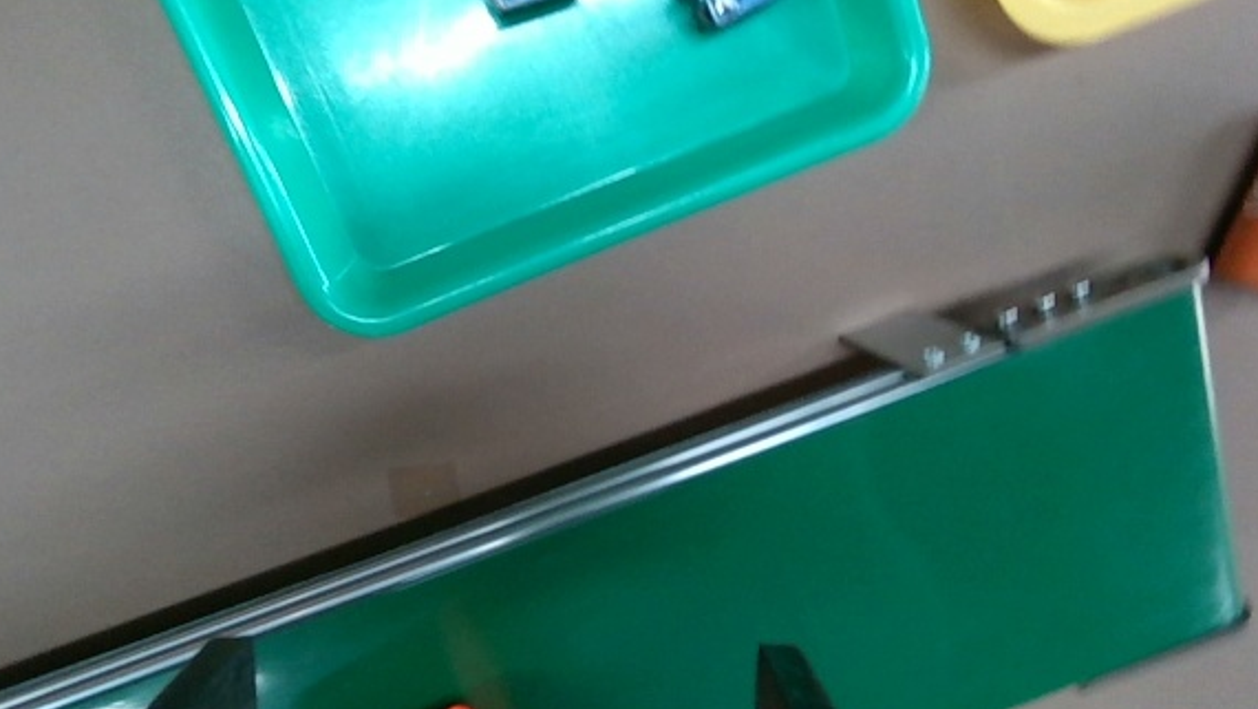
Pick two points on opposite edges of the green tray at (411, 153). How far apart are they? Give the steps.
Real span ≈ 26.3 cm
Edges: (201, 78), (925, 78)
Apparent span = 925 - 201 = 724 px
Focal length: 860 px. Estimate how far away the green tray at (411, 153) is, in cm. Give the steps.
Distance from the camera = focal length · real span / apparent span = 860 · 26.3 / 724 = 31.2 cm
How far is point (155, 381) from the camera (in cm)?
34.3
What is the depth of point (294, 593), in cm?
31.6
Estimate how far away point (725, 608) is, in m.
0.317
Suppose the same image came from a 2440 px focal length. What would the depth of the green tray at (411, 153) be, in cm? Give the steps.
Distance from the camera = focal length · real span / apparent span = 2440 · 26.3 / 724 = 88.6 cm
